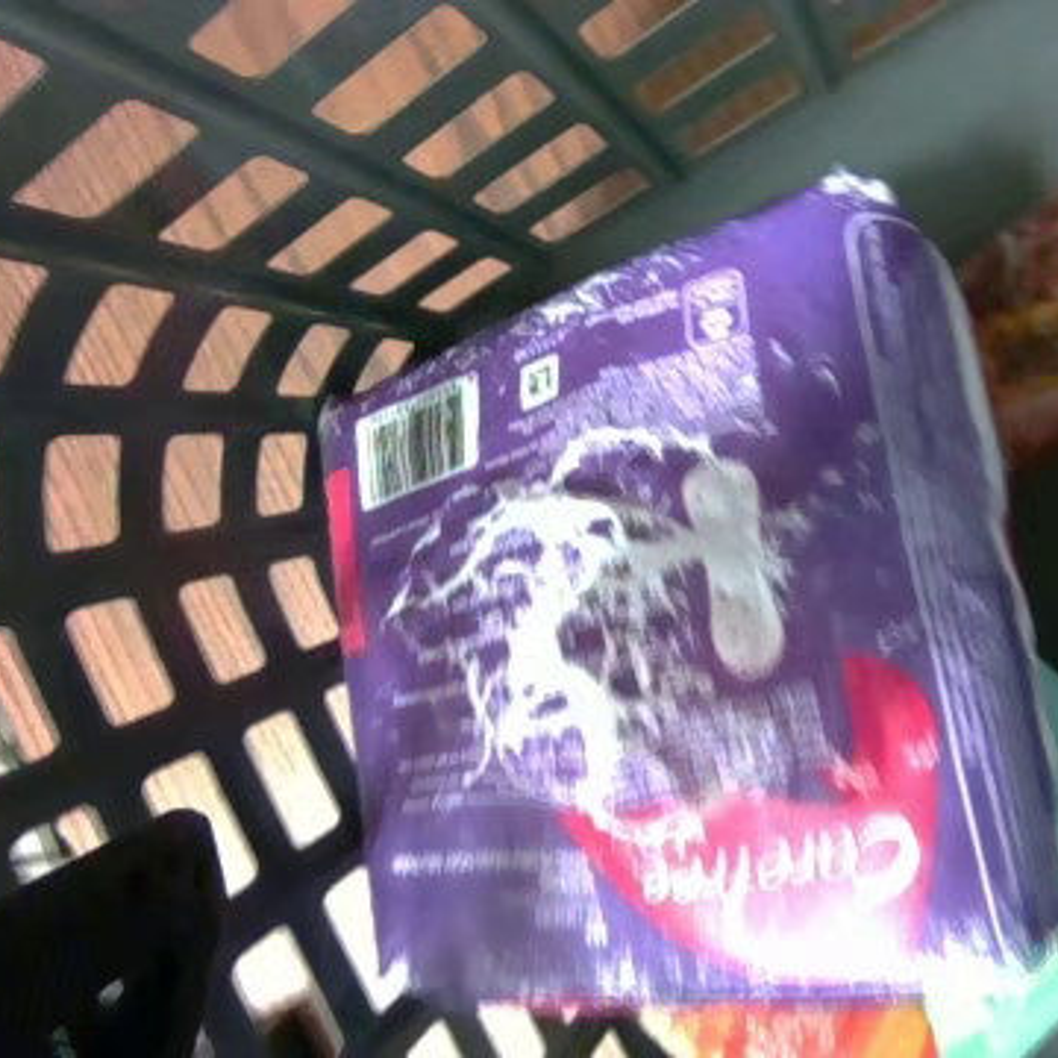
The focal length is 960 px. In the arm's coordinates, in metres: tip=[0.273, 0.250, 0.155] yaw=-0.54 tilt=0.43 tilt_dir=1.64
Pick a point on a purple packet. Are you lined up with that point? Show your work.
Purple packet: pixel (706, 759)
Spot straight below the gripper: (744, 727)
Error right in the image: about -0.006 m
Error up in the image: about -0.006 m
Image right, in the arm's axes = (cos(yaw), sin(yaw)) = (cos(-0.54), sin(-0.54)) = (0.858, -0.514)
Image up, in the arm's axes = (-sin(yaw), cos(yaw)) = (0.514, 0.858)
Move = error right * image right + error up * image up = -0.006 * (0.858, -0.514) + (-0.006) * (0.514, 0.858) = (-0.008, -0.002) m
Target = tip + move = (0.273, 0.250) + (-0.008, -0.002) = (0.265, 0.248) m
Length of the move = sqrt((-0.008)^2 + (-0.002)^2) = 0.008 m
Lined up (within 0.02 m)? 0.008 < 0.02, so yes
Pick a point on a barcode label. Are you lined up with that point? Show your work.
Barcode label: pixel (418, 436)
Spot straight below the gripper: (744, 727)
Error right in the image: about -0.069 m
Error up in the image: about 0.041 m
Image right, in the arm's axes = (cos(yaw), sin(yaw)) = (cos(-0.54), sin(-0.54)) = (0.858, -0.514)
Image up, in the arm's axes = (-sin(yaw), cos(yaw)) = (0.514, 0.858)
Move = error right * image right + error up * image up = -0.069 * (0.858, -0.514) + 0.041 * (0.514, 0.858) = (-0.038, 0.071) m
Target = tip + move = (0.273, 0.250) + (-0.038, 0.071) = (0.235, 0.321) m
Length of the move = sqrt((-0.038)^2 + 0.071^2) = 0.081 m
Lined up (within 0.02 m)? 0.081 >= 0.02, so no
